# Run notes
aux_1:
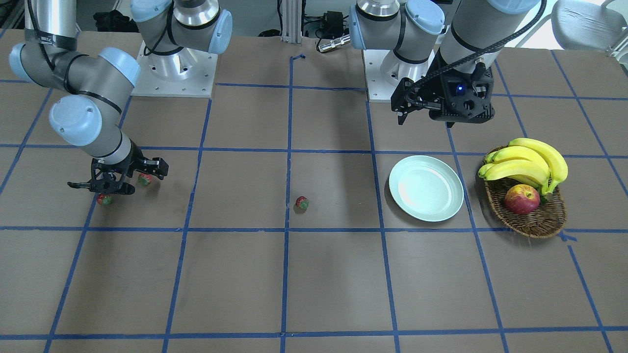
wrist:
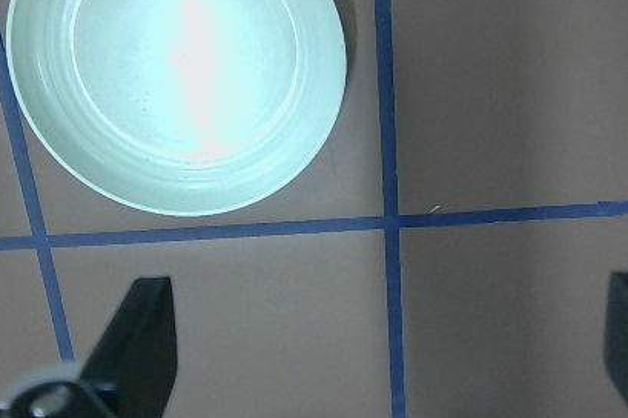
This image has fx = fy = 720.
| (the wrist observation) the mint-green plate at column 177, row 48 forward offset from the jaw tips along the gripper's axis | 28.2 cm |
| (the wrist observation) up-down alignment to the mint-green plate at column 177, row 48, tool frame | up 2.0 cm |
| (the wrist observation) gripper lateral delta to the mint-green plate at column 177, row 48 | left 11.5 cm |
